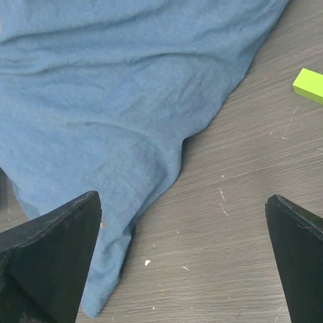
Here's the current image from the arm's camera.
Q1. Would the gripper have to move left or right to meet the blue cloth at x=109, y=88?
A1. Left for the blue cloth at x=109, y=88.

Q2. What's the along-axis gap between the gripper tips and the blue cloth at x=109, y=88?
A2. 25.5 centimetres or so.

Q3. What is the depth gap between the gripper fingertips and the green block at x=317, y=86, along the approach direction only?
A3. Approx. 21.0 centimetres.

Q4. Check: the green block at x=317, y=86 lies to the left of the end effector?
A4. No.

